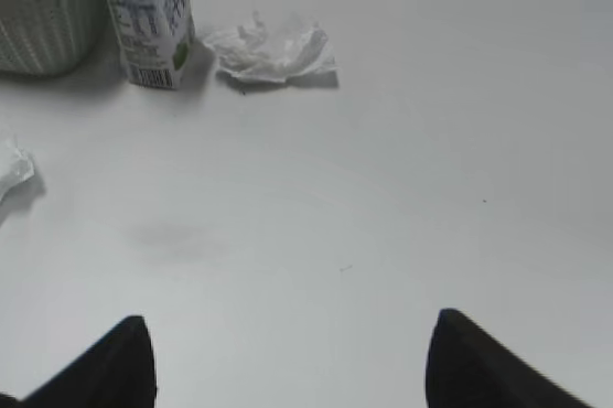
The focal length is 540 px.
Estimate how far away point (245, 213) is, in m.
0.378
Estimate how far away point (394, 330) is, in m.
0.342
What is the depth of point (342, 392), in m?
0.320
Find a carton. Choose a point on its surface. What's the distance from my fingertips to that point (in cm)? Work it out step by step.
Where the fingertips would meet: pixel (294, 358), depth ≈ 12.1 cm
Carton: pixel (148, 44), depth ≈ 39.2 cm
Ahead = object depth − fingertip depth = 39.2 − 12.1 = 27.1 cm
Right of the fingertips ≈ -10.8 cm
Down from the fingertips ≈ -16.9 cm
Straight-line distance = √(ahead² + right² + down²) = √(27.1² + (-10.8)² + (-16.9)²) = 33.7 cm
